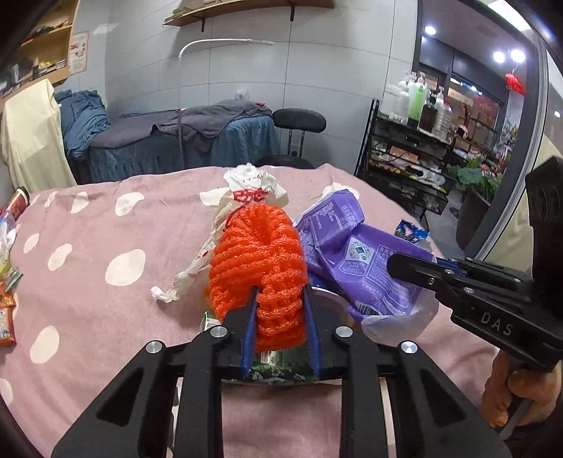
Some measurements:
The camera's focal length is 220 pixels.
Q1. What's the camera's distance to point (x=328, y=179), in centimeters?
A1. It's about 36.9 centimeters away.

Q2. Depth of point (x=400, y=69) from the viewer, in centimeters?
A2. 79.2 centimeters, roughly.

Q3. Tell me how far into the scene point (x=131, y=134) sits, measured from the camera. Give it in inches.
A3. About 33.7 inches.

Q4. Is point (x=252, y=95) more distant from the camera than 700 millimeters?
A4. yes

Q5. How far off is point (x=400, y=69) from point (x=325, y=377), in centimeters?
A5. 137.9 centimeters or so.

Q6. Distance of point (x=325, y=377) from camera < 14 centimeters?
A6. yes

